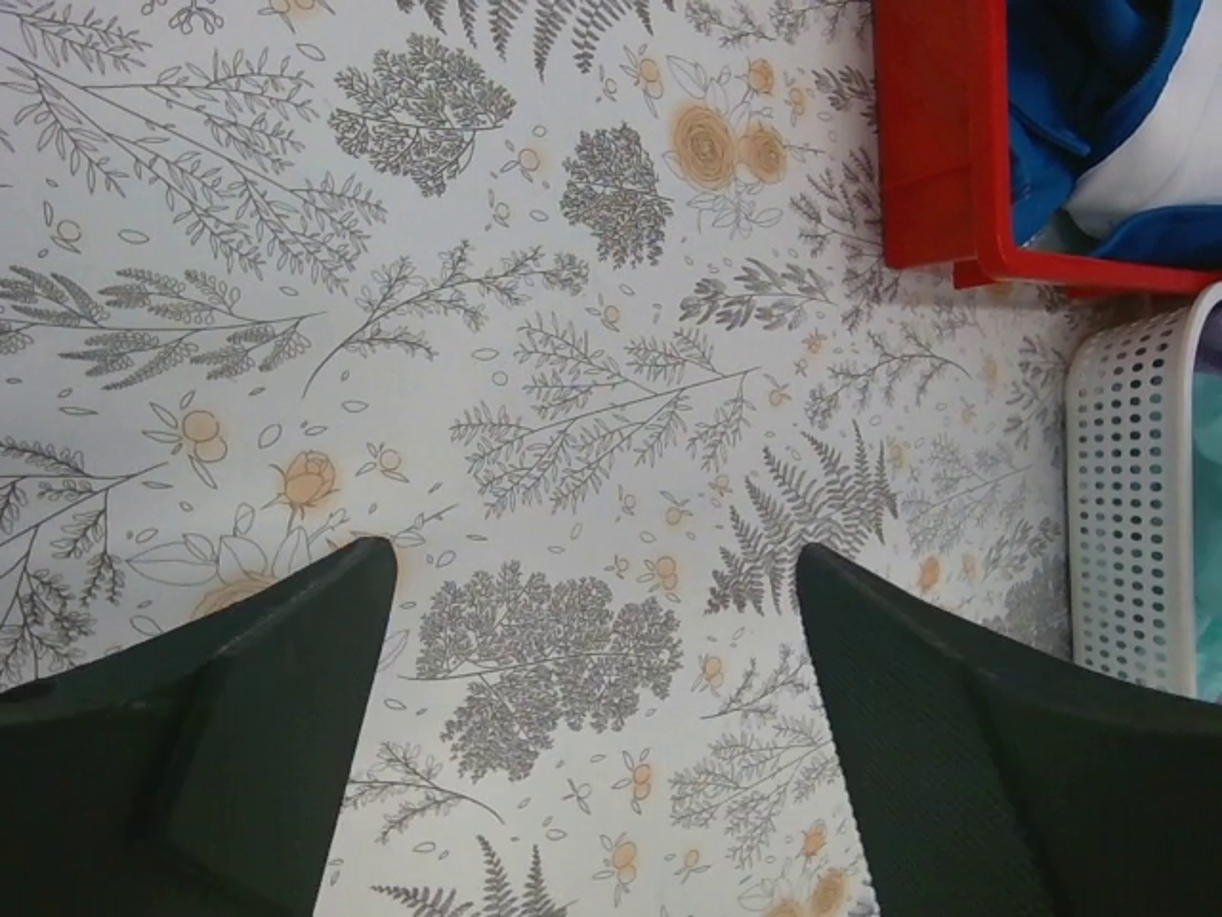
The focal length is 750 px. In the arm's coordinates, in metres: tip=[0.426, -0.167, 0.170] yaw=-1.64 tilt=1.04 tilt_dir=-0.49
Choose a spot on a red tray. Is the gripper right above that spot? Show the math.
Red tray: pixel (940, 48)
Where the gripper would land: (361, 525)
Offset right in the image: about 0.270 m
Offset up in the image: about 0.237 m
Image right, in the arm's axes = (cos(yaw), sin(yaw)) = (cos(-1.64), sin(-1.64)) = (-0.069, -0.998)
Image up, in the arm's axes = (-sin(yaw), cos(yaw)) = (0.998, -0.069)
Move = offset right * image right + offset up * image up = 0.270 * (-0.069, -0.998) + 0.237 * (0.998, -0.069) = (0.218, -0.286) m
New position = tip + move = (0.426, -0.167) + (0.218, -0.286) = (0.644, -0.453) m
Length of the move = sqrt(0.218^2 + (-0.286)^2) = 0.360 m
Lined up (within 0.02 m)? 0.360 >= 0.02, so no
